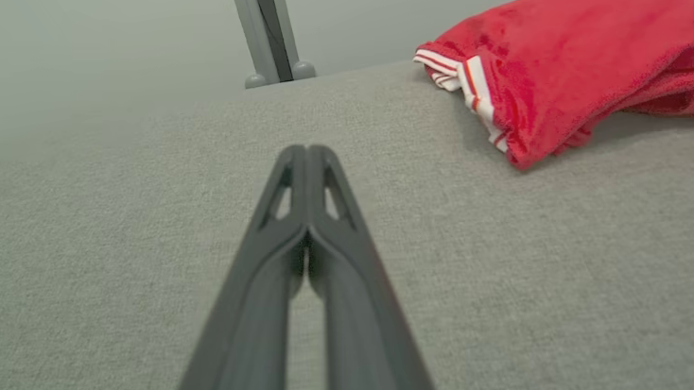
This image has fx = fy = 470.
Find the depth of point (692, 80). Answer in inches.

10.5 in

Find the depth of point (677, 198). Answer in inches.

9.7 in

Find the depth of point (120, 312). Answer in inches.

9.5 in

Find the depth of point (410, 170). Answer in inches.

11.5 in

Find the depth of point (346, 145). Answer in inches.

12.9 in

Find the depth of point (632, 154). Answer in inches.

10.9 in

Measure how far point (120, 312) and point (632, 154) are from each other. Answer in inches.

11.7 in

